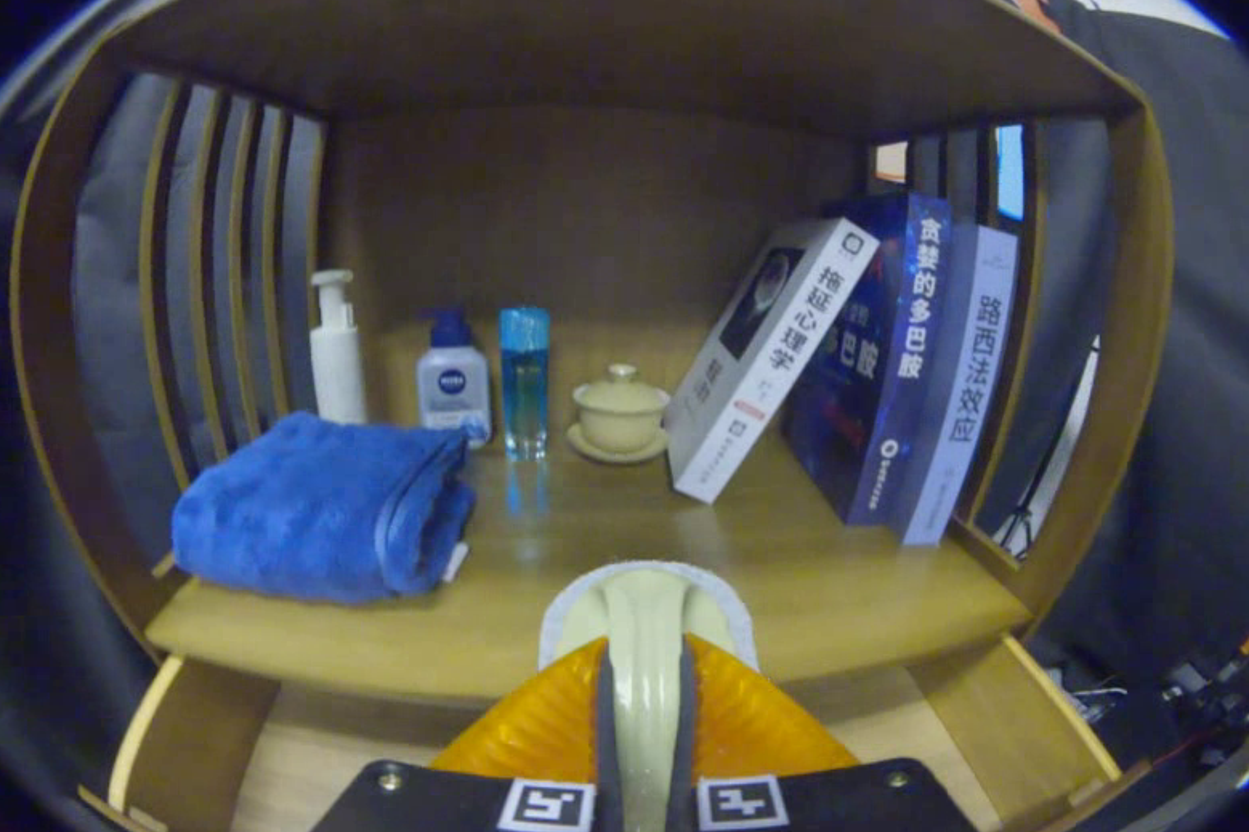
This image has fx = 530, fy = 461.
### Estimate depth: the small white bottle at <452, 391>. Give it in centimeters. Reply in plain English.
The small white bottle at <452, 391> sits 41.9cm from the camera.

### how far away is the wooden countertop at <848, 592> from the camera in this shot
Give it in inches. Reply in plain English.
The depth of the wooden countertop at <848, 592> is 11.3in.

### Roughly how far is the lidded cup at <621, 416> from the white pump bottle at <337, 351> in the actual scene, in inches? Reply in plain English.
The estimated distance from the white pump bottle at <337, 351> to the lidded cup at <621, 416> is 9.6in.

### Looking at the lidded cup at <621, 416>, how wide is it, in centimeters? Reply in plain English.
Width-wise, the lidded cup at <621, 416> comes in at 7.0cm.

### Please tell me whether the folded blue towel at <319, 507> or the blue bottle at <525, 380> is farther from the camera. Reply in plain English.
For the folded blue towel at <319, 507> versus the blue bottle at <525, 380>, the deeper object is the blue bottle.

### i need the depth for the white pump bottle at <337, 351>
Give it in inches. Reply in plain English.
In camera coordinates, the white pump bottle at <337, 351> has a depth of 14.5in.

